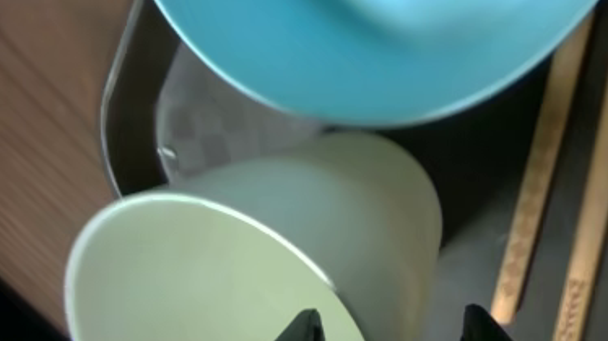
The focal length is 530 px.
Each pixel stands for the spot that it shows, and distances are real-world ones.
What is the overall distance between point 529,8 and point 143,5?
12.3 centimetres

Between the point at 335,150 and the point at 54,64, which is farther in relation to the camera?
the point at 54,64

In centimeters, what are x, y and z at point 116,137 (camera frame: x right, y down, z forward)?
(-6.8, -1.2, 20.7)

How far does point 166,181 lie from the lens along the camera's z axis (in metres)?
0.22

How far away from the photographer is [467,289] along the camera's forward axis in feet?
0.57

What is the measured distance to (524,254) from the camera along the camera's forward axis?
15.7 centimetres

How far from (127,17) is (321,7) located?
0.08m

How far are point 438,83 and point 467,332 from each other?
65 millimetres

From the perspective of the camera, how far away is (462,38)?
0.14 meters

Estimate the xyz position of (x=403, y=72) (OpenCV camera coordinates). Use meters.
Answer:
(0.027, -0.026, 0.139)

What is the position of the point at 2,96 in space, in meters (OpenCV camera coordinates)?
(-0.131, -0.033, 0.252)

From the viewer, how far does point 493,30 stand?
0.442 ft

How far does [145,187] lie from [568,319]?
0.16 meters

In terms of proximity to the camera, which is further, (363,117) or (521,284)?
(521,284)

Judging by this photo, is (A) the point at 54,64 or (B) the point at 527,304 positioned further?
(A) the point at 54,64

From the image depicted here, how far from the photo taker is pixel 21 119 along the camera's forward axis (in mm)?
251

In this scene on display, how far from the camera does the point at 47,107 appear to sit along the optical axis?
0.24 m

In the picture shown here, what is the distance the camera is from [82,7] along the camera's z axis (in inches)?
8.41

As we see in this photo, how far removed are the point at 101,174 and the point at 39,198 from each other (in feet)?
0.15

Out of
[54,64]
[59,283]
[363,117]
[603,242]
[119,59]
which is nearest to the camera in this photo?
[363,117]

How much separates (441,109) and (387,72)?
0.03 metres

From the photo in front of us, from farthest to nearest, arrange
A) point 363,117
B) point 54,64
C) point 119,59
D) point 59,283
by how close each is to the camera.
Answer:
point 59,283 → point 54,64 → point 119,59 → point 363,117

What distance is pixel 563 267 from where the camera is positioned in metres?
0.15
